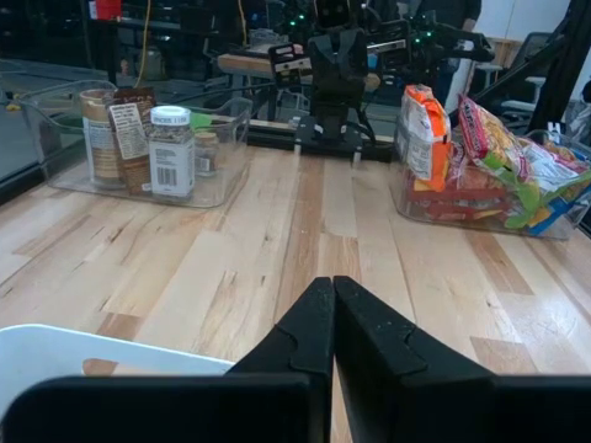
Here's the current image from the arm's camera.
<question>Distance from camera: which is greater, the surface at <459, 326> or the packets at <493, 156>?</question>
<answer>packets at <493, 156></answer>
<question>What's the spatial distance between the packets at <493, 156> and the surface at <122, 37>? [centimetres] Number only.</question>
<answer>468</answer>
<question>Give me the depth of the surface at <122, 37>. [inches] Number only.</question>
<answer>166</answer>
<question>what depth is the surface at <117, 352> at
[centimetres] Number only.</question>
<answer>18</answer>
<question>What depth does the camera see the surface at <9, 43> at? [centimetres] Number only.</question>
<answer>439</answer>
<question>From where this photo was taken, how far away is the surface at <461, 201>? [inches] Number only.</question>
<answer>20</answer>
